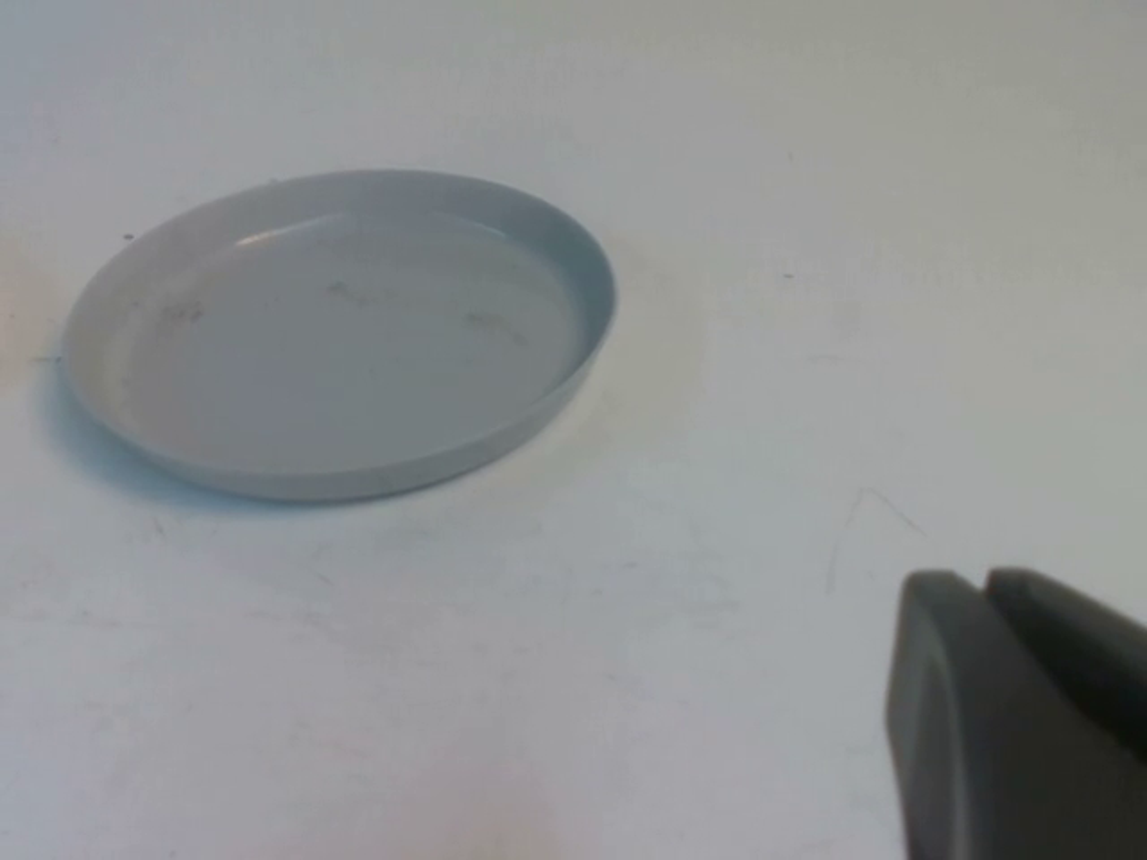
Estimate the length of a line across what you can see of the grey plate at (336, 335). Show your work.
True size ~ 18.8 cm
Edges: (64, 370), (614, 301)
Apparent size = sqrt((614 - 64)**2 + (370 - 301)**2) = 554 px
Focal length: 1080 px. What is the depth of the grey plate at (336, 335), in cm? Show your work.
Distance = focal length * true size / apparent size = 1080 * 18.8 / 554 = 36.6 cm
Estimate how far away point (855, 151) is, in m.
0.505
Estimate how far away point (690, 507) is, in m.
0.333
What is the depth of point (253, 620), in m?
0.302
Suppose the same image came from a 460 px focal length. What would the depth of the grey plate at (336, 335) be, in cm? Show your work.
Distance = focal length * true size / apparent size = 460 * 18.8 / 554 = 15.6 cm
